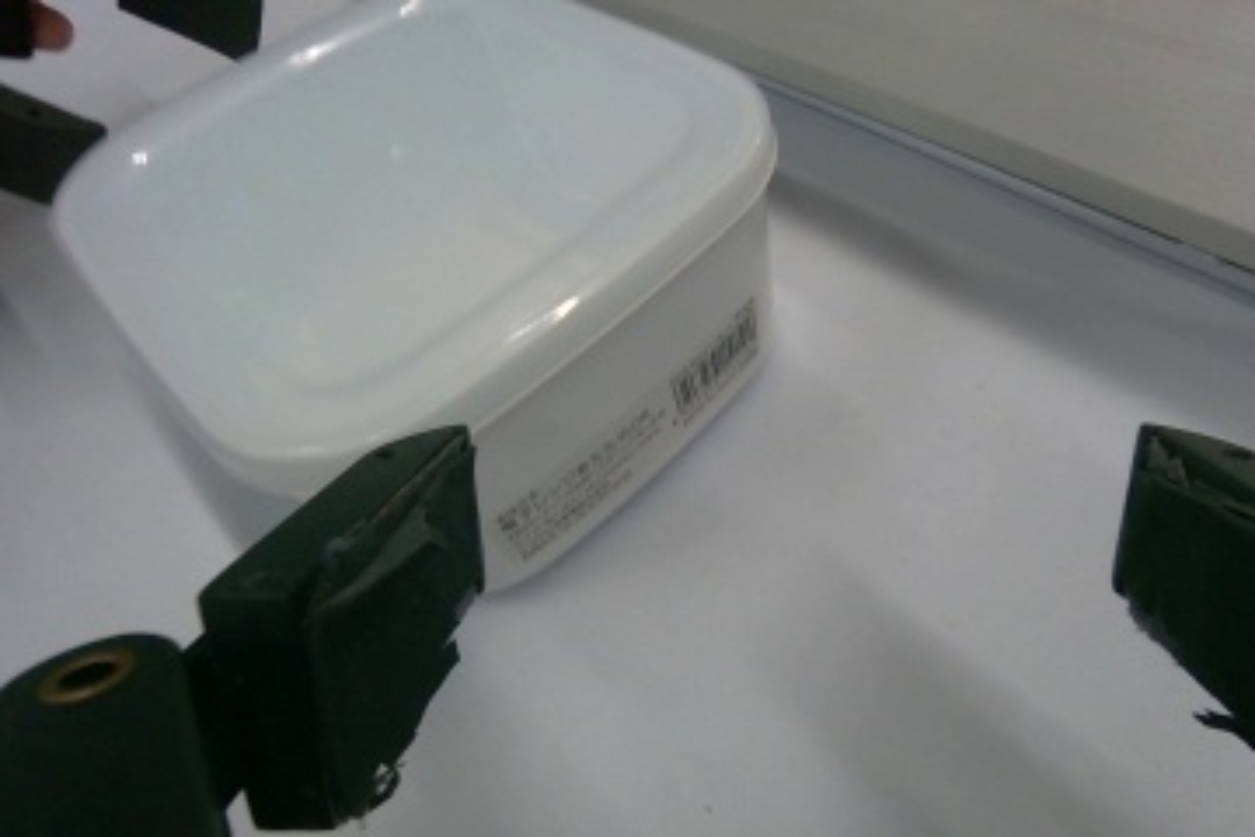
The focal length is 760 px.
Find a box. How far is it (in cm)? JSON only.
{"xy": [503, 298], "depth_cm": 11.8}
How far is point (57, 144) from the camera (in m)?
0.169
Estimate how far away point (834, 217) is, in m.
0.215
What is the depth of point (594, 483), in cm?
15.1
